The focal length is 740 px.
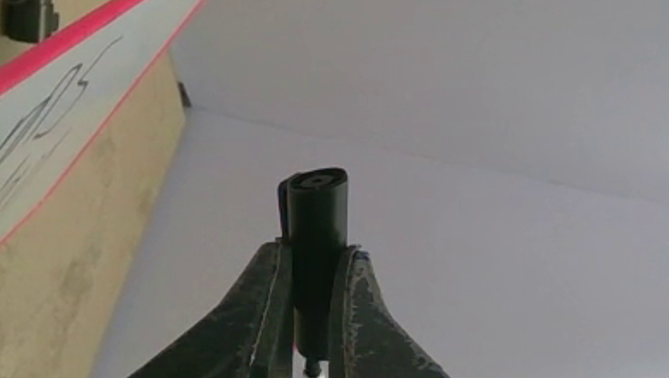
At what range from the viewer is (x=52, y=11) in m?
0.537

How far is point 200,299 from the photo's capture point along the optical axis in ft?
3.125

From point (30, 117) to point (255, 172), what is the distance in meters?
0.773

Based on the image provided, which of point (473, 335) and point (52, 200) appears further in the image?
point (473, 335)

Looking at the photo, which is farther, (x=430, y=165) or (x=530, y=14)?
(x=430, y=165)

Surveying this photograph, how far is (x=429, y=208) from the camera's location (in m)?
1.010

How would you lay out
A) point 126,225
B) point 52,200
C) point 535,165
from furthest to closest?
point 535,165
point 126,225
point 52,200

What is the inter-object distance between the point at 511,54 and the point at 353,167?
0.314m

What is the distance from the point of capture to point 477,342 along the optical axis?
929 millimetres

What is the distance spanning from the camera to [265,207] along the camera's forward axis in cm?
101.5

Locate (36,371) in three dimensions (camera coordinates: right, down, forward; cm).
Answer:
(-28.8, 17.6, 73.3)

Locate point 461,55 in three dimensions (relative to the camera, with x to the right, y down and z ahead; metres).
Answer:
(0.145, -0.152, 0.828)

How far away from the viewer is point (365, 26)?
823 millimetres

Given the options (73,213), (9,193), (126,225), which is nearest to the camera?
(9,193)

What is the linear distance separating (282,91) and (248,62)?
67mm

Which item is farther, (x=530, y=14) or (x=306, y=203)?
(x=530, y=14)

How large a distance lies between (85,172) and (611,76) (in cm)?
56.5

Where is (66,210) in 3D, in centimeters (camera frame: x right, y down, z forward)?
(-25.6, 2.0, 71.5)

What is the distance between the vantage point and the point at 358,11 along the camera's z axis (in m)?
0.801

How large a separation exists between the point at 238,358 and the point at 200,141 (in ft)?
3.237

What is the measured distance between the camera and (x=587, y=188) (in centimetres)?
101.3

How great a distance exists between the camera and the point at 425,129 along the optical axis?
0.980 metres

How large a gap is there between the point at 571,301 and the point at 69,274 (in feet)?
1.989
